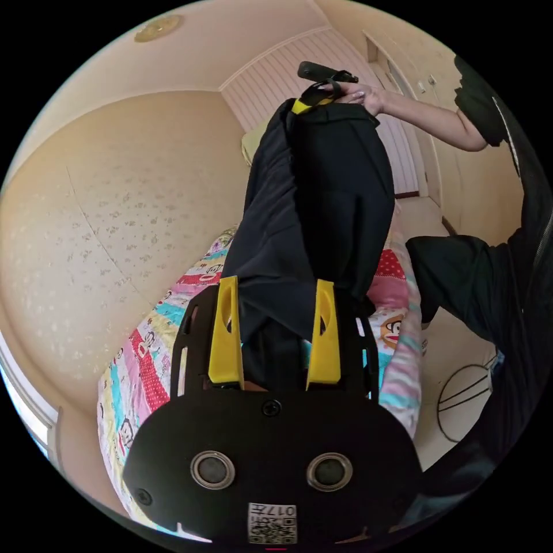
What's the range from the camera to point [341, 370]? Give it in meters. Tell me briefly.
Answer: In this image, the depth of point [341, 370] is roughly 0.064 m.
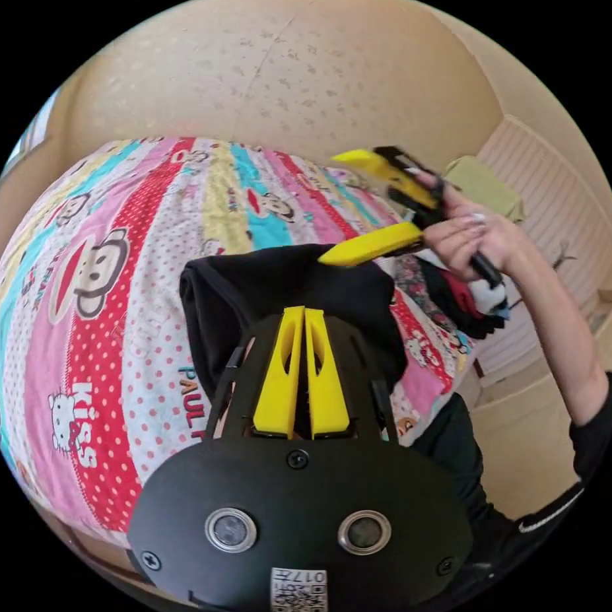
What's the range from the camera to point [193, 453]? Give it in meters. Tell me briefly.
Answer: In this image, the depth of point [193, 453] is roughly 0.041 m.
